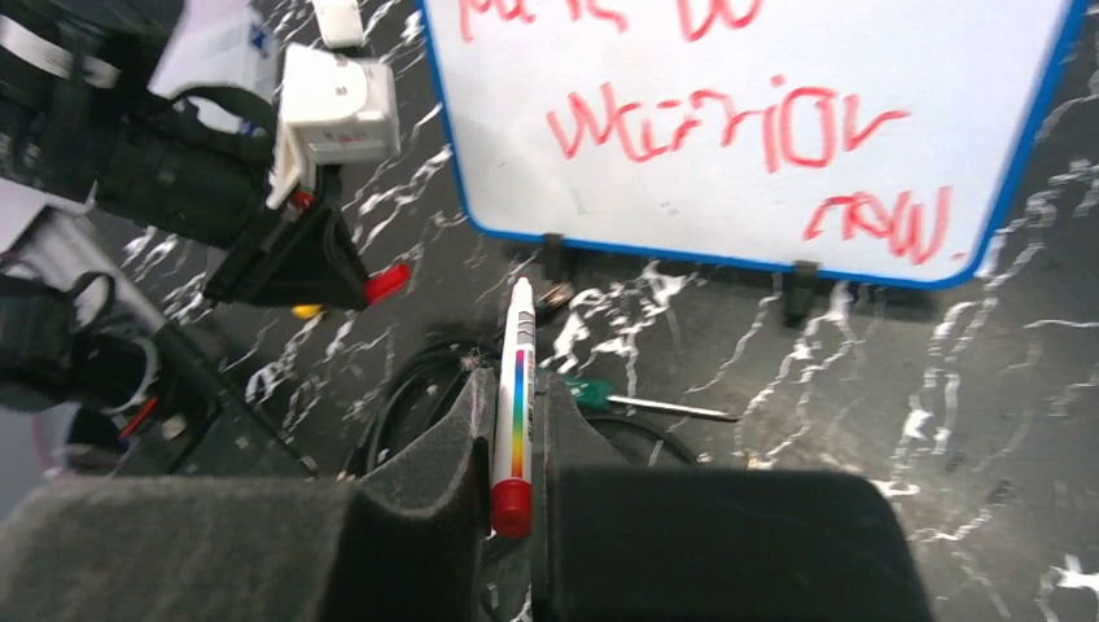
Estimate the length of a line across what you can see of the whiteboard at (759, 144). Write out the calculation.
True size ≈ 29.3 cm
Opposite edges: (452, 144), (1029, 144)
Apparent size = 1029 - 452 = 577 px
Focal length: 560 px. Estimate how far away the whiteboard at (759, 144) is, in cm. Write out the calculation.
Depth = focal length · true size / apparent size = 560 · 29.3 / 577 = 28.4 cm
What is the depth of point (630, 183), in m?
0.323
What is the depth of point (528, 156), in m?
0.342
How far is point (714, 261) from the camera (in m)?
0.328
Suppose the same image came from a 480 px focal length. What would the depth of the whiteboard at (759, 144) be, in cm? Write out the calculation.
Depth = focal length · true size / apparent size = 480 · 29.3 / 577 = 24.4 cm
